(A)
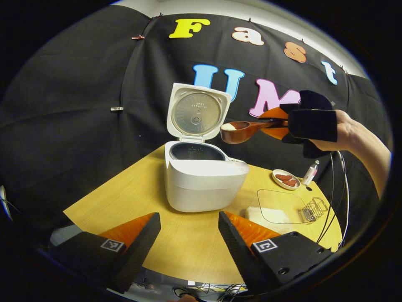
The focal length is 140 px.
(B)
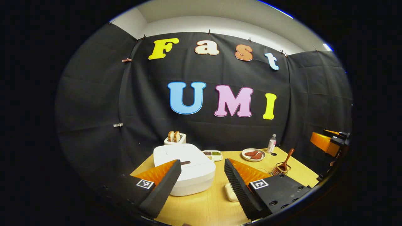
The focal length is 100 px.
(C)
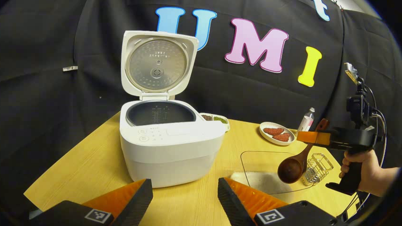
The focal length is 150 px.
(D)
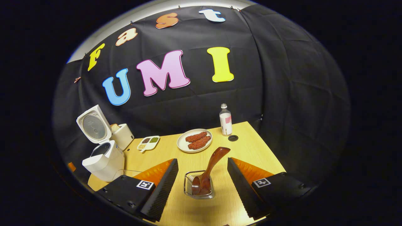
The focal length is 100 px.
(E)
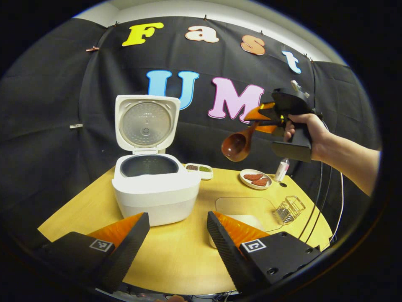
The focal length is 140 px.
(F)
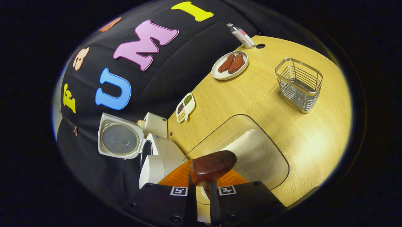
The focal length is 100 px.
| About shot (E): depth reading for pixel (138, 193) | 255 millimeters. |
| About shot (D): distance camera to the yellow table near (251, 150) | 380 millimeters. |
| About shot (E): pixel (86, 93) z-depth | 593 millimeters. |
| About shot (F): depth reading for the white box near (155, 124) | 567 millimeters. |
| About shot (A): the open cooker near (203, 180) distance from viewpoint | 318 millimeters. |
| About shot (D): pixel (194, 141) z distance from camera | 537 millimeters. |
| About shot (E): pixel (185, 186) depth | 311 millimeters. |
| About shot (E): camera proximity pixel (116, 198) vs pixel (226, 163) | Pixel (116, 198). |
